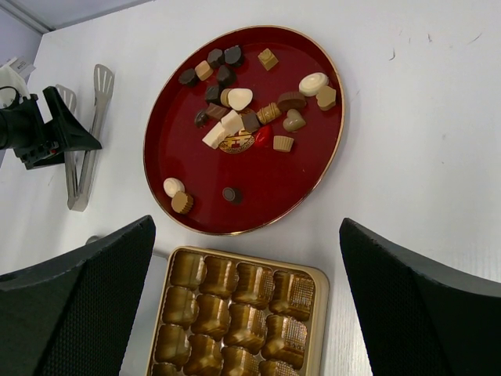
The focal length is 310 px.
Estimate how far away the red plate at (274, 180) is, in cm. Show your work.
Physical span ≈ 29.6 cm
Edges: (164, 209), (323, 50)
Apparent span = sqrt((323 - 164)^2 + (209 - 50)^2) = 225 px
Depth = focal length * physical span / apparent span = 310 * 29.6 / 225 = 40.8 cm
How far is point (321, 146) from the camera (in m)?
0.373
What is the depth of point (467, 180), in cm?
30.3
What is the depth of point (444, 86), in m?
0.334
